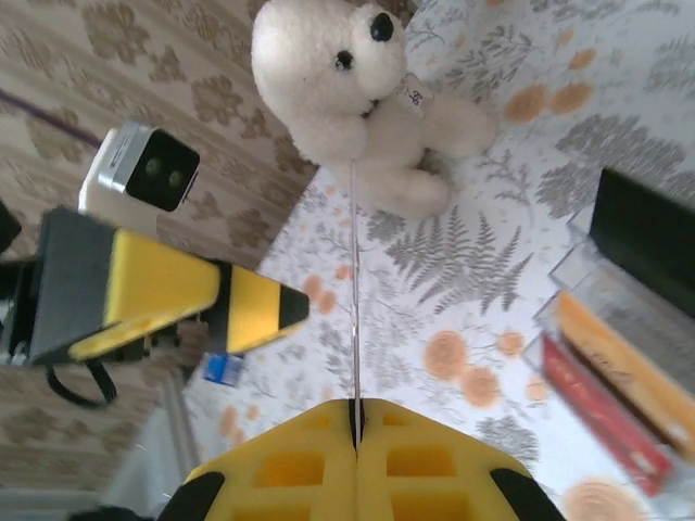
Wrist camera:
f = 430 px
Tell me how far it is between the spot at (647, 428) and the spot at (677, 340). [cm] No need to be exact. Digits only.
5
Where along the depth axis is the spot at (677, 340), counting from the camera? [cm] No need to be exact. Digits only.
18
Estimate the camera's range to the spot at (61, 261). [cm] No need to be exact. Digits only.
16
